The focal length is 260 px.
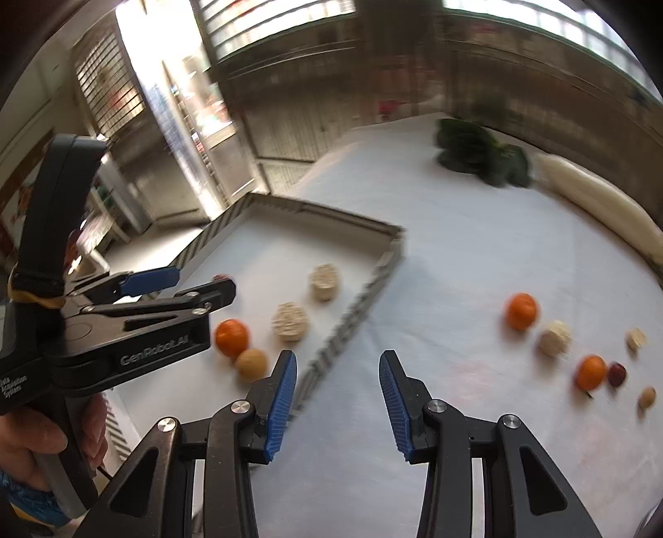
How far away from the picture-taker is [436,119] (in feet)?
1.433

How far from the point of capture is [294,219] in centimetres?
30.5

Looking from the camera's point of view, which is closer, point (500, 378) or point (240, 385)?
point (500, 378)

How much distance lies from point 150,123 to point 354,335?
1928 millimetres

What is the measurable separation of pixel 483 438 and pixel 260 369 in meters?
0.165

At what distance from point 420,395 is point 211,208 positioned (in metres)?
2.086

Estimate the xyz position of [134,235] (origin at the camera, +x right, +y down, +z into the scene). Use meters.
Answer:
(-2.205, -0.648, 2.134)

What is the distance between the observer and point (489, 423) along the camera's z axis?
0.068 meters

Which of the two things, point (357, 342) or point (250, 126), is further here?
point (250, 126)

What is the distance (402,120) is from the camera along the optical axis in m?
0.462

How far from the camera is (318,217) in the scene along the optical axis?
0.280m

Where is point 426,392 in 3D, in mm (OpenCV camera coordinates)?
(34, 36, 84)

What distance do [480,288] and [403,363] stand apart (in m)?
0.105

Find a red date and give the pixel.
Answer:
(616, 375)

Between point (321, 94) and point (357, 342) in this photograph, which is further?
point (321, 94)

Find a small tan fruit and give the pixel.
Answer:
(647, 397)

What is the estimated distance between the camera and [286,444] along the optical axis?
0.168 meters

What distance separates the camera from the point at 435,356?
0.188 metres

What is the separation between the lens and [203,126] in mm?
1395
